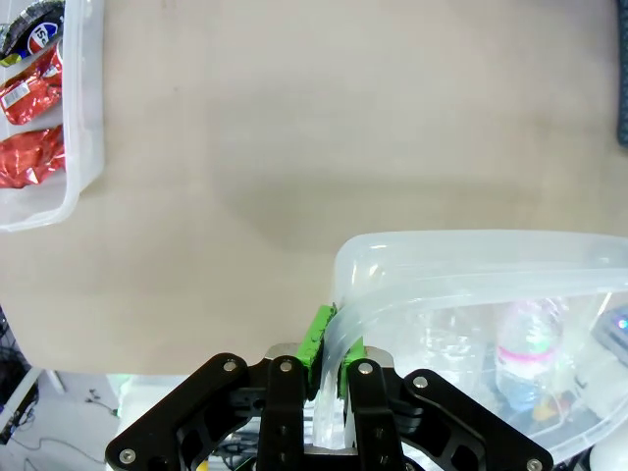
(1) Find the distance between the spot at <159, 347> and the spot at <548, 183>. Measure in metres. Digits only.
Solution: 0.526
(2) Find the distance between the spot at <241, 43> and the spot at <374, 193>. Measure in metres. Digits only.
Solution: 0.199
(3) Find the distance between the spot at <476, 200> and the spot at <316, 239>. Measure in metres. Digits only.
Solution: 0.185
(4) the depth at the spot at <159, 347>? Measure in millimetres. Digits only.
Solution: 403
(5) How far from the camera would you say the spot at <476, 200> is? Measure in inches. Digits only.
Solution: 14.6
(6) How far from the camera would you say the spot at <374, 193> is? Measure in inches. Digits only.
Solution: 14.1
